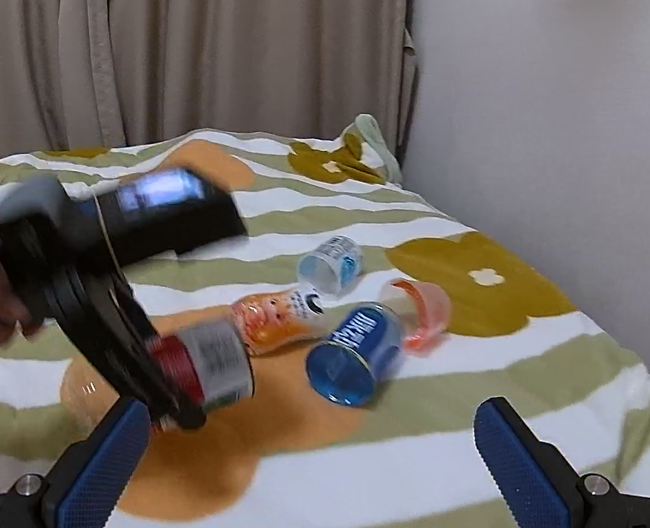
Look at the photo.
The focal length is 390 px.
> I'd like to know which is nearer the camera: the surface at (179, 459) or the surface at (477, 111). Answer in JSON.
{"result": "surface at (179, 459)"}
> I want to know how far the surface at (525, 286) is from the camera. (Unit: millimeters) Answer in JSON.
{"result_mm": 473}
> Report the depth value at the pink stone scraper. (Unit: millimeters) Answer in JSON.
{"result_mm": null}
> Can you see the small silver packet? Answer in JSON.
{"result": false}
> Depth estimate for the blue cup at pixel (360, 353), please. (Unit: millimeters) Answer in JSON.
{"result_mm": 297}
